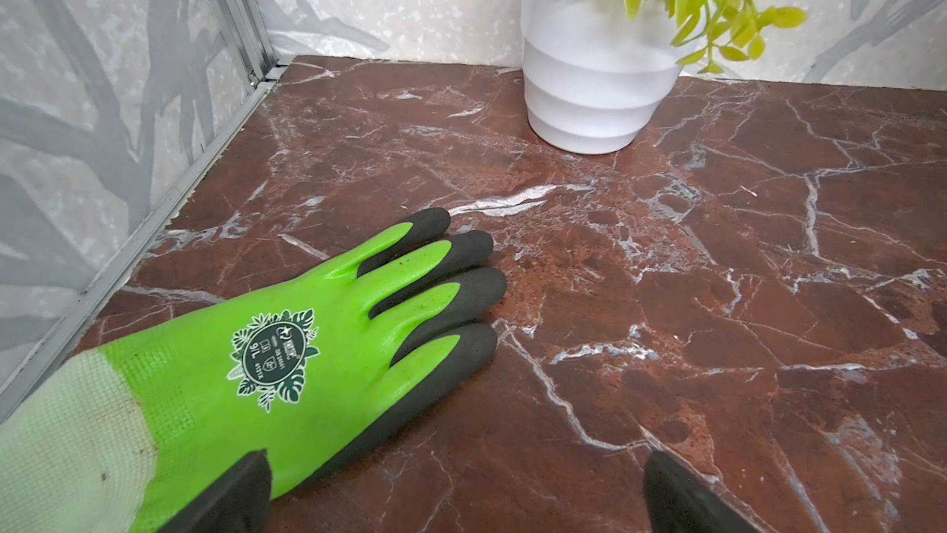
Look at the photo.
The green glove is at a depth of 0.164 m.
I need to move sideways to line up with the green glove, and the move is 0.071 m to the left.
